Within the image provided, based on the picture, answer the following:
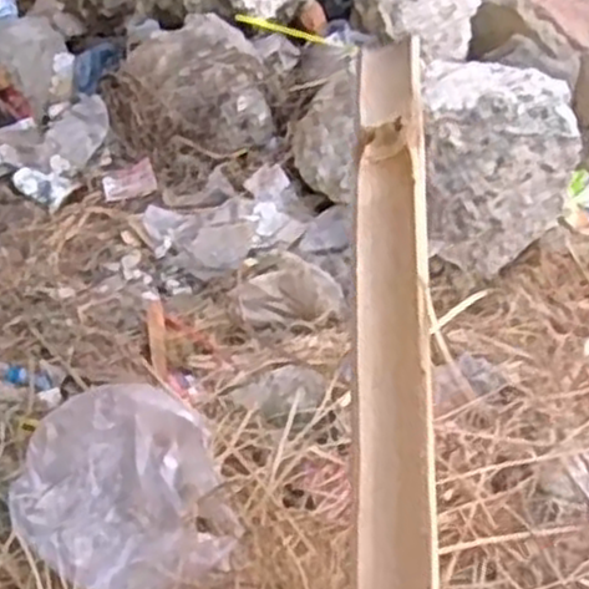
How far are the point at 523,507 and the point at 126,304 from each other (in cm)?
50.6

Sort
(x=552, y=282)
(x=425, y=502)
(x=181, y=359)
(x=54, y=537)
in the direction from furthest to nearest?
(x=552, y=282), (x=181, y=359), (x=54, y=537), (x=425, y=502)

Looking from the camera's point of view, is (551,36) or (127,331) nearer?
(127,331)

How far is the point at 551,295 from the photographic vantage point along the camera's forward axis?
1187 mm

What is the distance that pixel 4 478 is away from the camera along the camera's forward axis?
909mm

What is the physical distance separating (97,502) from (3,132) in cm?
70.4

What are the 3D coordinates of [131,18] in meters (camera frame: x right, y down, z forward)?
(-0.246, -0.418, 1.381)

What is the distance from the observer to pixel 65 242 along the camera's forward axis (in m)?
1.19

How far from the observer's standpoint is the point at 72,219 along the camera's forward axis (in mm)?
1222

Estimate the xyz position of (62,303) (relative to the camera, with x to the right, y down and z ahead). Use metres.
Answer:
(-0.281, 0.011, 1.109)

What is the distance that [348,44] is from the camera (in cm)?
141.1

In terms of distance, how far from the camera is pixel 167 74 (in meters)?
1.29

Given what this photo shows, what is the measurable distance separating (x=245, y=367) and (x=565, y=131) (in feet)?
1.52

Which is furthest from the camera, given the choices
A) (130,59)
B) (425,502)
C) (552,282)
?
(130,59)

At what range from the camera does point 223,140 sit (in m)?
1.28

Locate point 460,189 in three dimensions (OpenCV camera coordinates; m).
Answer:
(0.198, -0.126, 1.139)

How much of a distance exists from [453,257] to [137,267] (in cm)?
39.9

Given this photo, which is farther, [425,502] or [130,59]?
[130,59]

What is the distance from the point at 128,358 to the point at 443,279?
409 mm

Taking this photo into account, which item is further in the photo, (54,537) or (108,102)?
(108,102)

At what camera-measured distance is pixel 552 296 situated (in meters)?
1.19

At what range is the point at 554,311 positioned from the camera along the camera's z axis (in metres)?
1.17

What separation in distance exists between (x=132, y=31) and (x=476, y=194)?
58.6 centimetres
